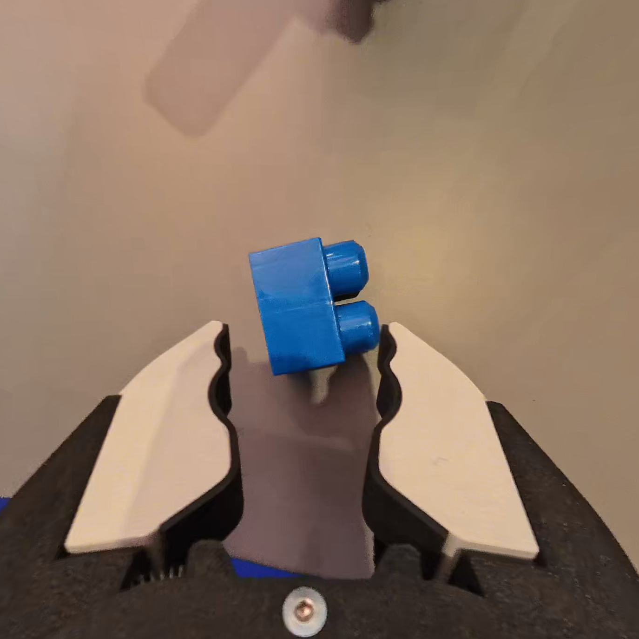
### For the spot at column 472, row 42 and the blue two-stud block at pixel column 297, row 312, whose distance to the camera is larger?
The spot at column 472, row 42

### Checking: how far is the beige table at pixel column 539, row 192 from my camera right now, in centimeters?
21.2 centimeters

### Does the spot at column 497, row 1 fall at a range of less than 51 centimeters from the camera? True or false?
True

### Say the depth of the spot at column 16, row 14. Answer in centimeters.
23.6 centimeters

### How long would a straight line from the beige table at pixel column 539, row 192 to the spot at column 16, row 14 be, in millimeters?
323 millimeters

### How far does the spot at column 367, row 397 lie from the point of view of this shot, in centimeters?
21.6 centimeters

